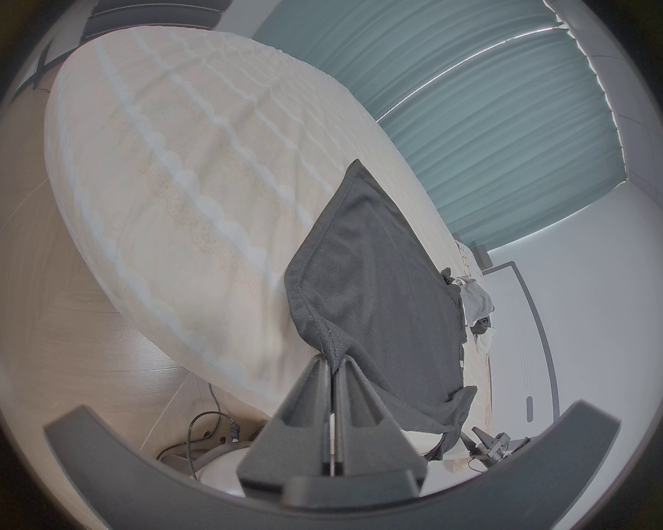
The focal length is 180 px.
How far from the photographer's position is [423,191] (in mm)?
1003

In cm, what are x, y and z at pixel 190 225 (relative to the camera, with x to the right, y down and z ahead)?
(-9.6, -2.7, 10.2)

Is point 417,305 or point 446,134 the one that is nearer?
point 417,305

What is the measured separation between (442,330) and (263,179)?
0.434 metres

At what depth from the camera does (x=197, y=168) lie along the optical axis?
112 mm

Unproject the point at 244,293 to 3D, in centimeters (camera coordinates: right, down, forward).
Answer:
(-6.0, 2.0, 11.6)

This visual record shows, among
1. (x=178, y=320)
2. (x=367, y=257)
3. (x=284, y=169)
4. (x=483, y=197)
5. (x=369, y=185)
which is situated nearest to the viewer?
(x=178, y=320)

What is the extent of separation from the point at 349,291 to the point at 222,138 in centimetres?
20.0

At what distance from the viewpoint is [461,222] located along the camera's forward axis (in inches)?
60.83

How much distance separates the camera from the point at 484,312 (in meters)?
0.568

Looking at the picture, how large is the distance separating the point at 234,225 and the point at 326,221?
0.325 feet

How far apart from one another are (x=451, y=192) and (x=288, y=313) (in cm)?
186.1

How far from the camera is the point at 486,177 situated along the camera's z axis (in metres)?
1.187

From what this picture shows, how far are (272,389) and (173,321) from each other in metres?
0.083

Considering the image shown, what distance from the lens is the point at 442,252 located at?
0.676 metres

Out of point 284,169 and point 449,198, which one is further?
point 449,198

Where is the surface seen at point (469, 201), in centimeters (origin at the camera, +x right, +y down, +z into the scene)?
(131.9, -60.6, 138.7)

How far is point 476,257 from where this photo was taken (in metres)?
1.549

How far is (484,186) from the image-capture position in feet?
4.075

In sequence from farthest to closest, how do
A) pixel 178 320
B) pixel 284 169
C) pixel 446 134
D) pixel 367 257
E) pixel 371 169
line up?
pixel 446 134, pixel 371 169, pixel 367 257, pixel 284 169, pixel 178 320

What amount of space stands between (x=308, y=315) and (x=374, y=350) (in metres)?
0.098

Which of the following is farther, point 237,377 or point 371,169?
point 371,169

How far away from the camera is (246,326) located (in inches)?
4.39
